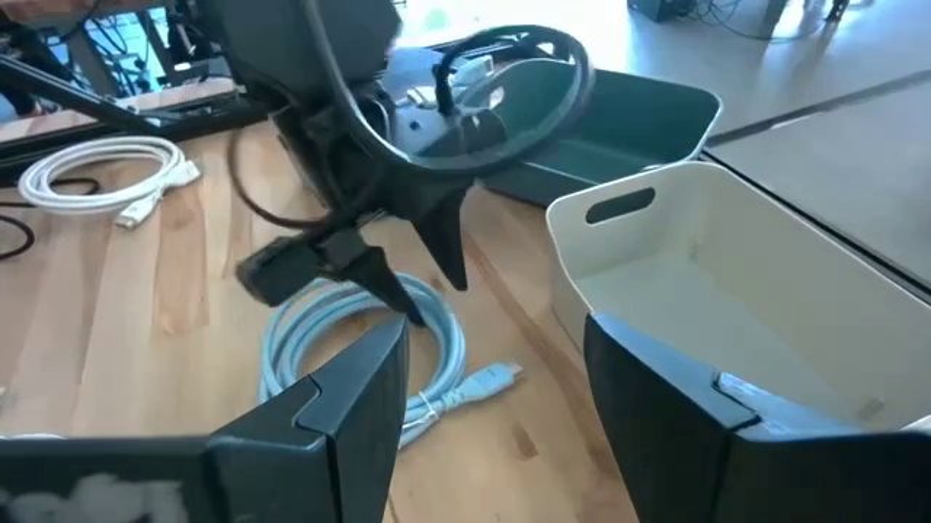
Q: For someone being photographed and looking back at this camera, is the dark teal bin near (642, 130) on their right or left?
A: left
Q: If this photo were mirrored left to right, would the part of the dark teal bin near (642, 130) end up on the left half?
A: yes
